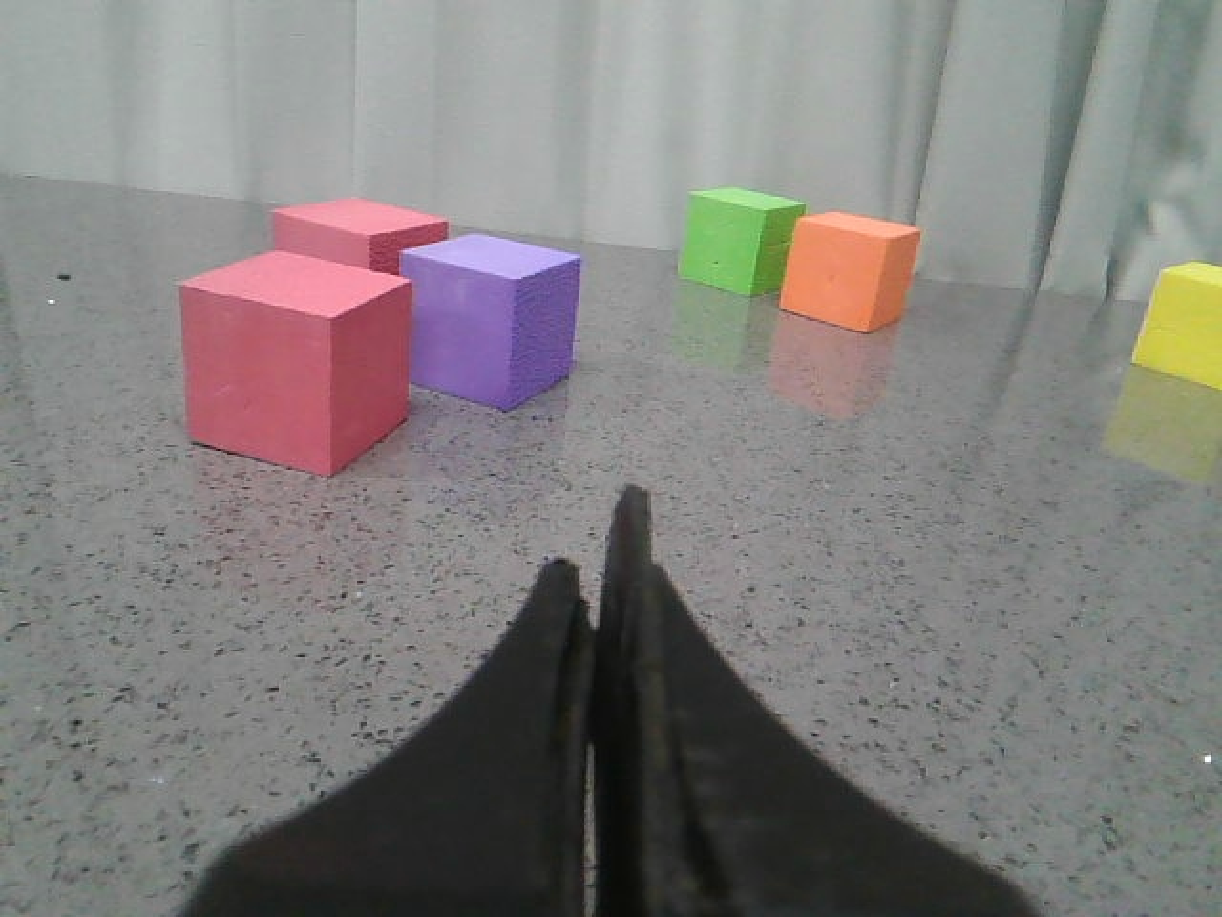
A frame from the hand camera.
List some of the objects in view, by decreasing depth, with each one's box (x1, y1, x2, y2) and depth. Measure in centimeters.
- green cube: [680, 187, 806, 294]; 63.7 cm
- orange cube: [779, 212, 920, 332]; 58.1 cm
- yellow cube: [1132, 262, 1222, 390]; 56.4 cm
- pink cube: [273, 199, 449, 275]; 43.3 cm
- purple cube: [401, 235, 580, 411]; 39.9 cm
- pink cube: [179, 252, 412, 476]; 32.5 cm

